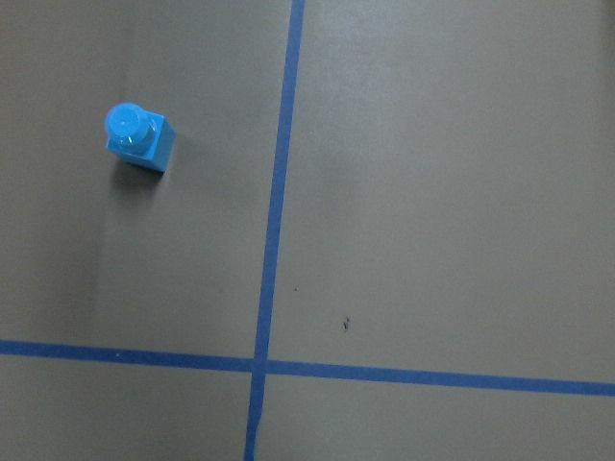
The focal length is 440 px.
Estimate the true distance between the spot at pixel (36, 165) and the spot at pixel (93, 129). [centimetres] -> 4.8 cm
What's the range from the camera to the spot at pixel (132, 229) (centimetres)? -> 32.2 cm
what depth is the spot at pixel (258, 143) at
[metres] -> 0.335 m
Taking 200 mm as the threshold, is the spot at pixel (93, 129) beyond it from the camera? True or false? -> True
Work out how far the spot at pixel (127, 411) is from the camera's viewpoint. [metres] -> 0.313 m
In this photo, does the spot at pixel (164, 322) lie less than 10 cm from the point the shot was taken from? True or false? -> False
